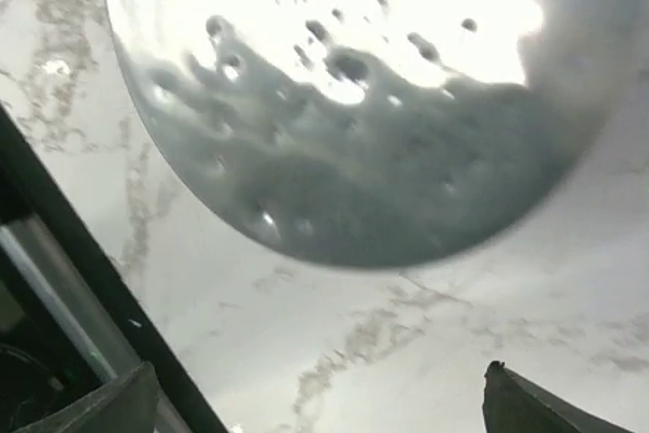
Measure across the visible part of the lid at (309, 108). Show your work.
Real span ≈ 7.7 cm
Edge pixels: (137, 108), (605, 108)
Apparent span = 605 - 137 = 468 px
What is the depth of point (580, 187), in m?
0.180
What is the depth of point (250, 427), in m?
0.268
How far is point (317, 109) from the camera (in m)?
0.091
